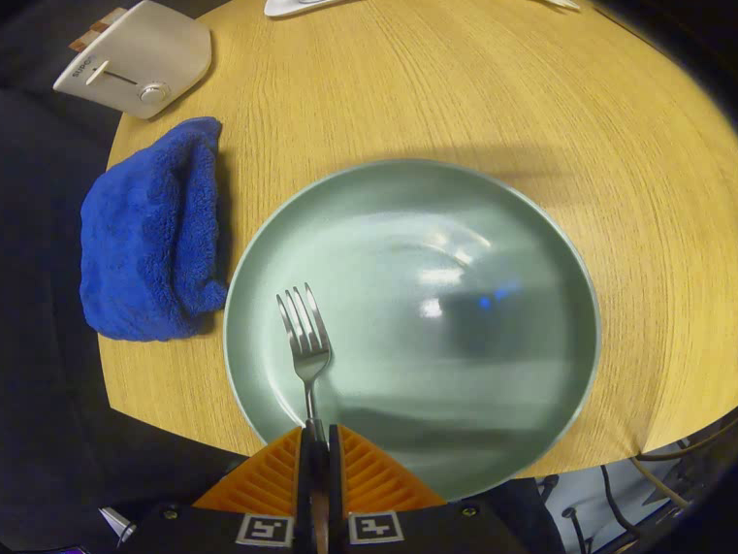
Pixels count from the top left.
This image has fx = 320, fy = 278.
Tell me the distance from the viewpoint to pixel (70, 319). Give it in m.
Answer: 0.34 m
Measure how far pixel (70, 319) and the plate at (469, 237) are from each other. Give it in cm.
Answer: 57 cm
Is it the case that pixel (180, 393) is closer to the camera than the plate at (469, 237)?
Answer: no
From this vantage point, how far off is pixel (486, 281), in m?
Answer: 0.16 m
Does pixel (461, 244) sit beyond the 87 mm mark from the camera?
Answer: yes
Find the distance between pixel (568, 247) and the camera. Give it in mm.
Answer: 125 mm
